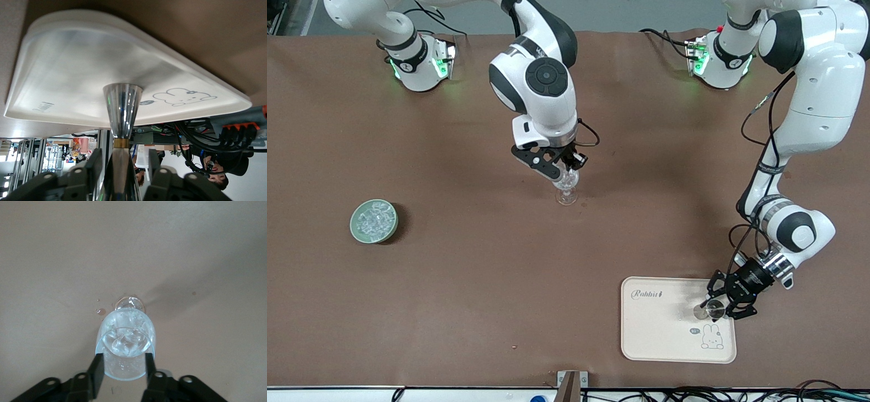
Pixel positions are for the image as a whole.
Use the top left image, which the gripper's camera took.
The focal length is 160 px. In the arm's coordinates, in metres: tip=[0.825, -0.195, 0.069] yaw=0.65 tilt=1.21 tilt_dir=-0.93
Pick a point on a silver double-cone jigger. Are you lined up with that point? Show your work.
Silver double-cone jigger: pixel (122, 109)
Spot straight below the gripper: (125, 96)
Error right in the image ≈ -0.001 m
Error up in the image ≈ 0.030 m (measured in the arm's xy plane; from this camera angle, the point appears below the landing spot)
Image right, in the arm's axes = (cos(yaw), sin(yaw)) = (cos(0.65), sin(0.65)) = (0.796, 0.605)
Image up, in the arm's axes = (-sin(yaw), cos(yaw)) = (-0.605, 0.796)
Move = error right × image right + error up × image up = -0.001 × (0.796, 0.605) + 0.030 × (-0.605, 0.796) = (-0.019, 0.023) m
Goal = tip + move = (0.825, -0.195) + (-0.019, 0.023) = (0.806, -0.172) m
Distance to move = √((-0.019)² + 0.023²) = 0.030 m
Lined up (within 0.02 m)? 0.030 ≥ 0.02, so no
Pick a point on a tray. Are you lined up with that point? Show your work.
Tray: pixel (75, 75)
Spot straight below the gripper: (125, 96)
Error right in the image ≈ -0.038 m
Error up in the image ≈ 0.056 m
Image right, in the arm's axes = (cos(yaw), sin(yaw)) = (cos(0.65), sin(0.65)) = (0.796, 0.605)
Image up, in the arm's axes = (-sin(yaw), cos(yaw)) = (-0.605, 0.796)
Move = error right × image right + error up × image up = -0.038 × (0.796, 0.605) + 0.056 × (-0.605, 0.796) = (-0.064, 0.022) m
Goal = tip + move = (0.825, -0.195) + (-0.064, 0.022) = (0.761, -0.173) m
Distance to move = √((-0.064)² + 0.022²) = 0.068 m
Lined up (within 0.02 m)? 0.068 ≥ 0.02, so no
